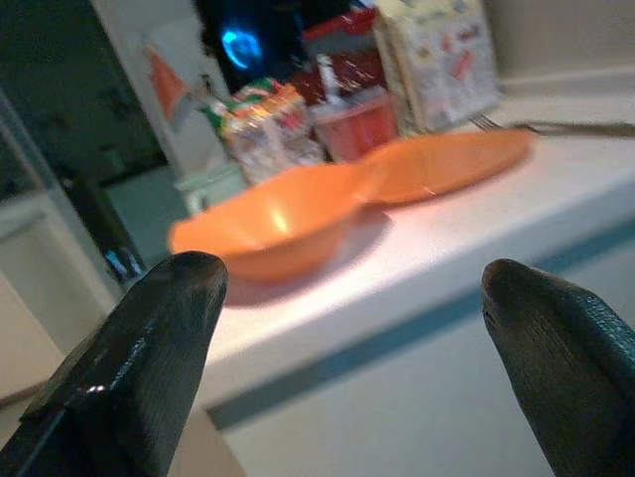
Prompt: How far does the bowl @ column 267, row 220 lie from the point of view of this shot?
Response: It's about 41 centimeters away.

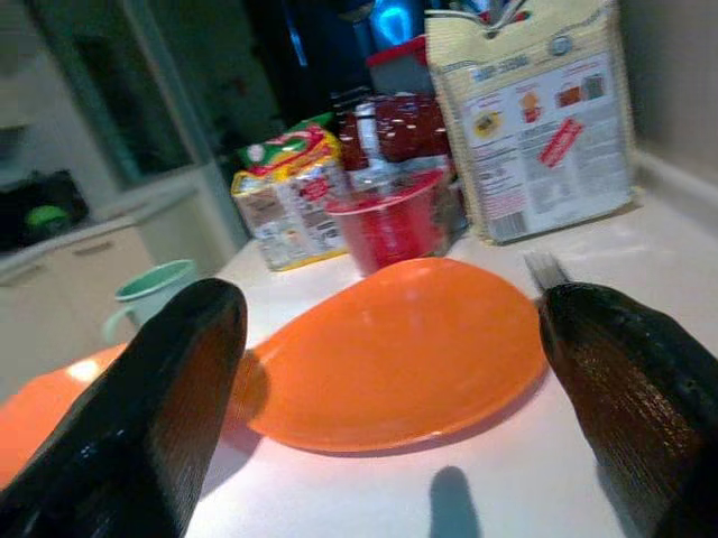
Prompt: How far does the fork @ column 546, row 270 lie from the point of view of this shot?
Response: It's about 36 centimeters away.

